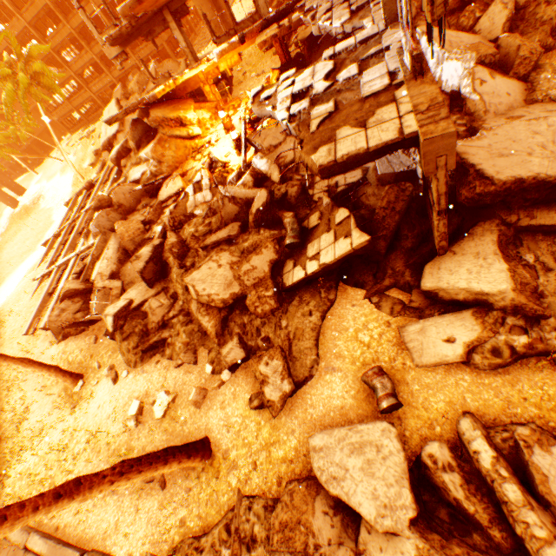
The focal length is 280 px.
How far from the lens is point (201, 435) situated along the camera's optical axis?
7641 mm

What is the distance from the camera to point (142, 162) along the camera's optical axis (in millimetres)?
18625

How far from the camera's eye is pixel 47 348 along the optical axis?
14.3m

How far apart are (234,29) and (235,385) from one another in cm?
1828

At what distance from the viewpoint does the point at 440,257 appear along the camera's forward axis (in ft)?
21.7

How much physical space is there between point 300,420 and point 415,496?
2.61 metres

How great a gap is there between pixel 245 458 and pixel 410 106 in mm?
8253

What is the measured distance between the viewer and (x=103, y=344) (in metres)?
12.6

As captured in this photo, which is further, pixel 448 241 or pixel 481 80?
pixel 481 80

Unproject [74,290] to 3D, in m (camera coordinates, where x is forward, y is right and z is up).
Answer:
(14.92, -10.93, -0.68)

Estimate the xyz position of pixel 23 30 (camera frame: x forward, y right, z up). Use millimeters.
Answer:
(36281, -33163, 32256)

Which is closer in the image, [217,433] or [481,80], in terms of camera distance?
[217,433]

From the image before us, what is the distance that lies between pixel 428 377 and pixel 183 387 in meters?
6.75

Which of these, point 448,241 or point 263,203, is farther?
point 263,203

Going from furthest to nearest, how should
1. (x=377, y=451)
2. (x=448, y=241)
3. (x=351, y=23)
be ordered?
(x=351, y=23), (x=448, y=241), (x=377, y=451)

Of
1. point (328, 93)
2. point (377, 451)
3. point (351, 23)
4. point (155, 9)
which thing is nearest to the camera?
point (377, 451)

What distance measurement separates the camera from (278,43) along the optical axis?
1520 cm

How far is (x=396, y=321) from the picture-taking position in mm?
6984

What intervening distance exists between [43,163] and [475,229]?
71.5 meters

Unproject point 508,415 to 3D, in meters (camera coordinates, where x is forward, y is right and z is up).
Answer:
(5.28, 4.38, -2.62)

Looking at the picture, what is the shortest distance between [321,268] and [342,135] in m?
3.24

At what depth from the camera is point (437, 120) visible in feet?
14.0

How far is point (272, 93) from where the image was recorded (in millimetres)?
7887
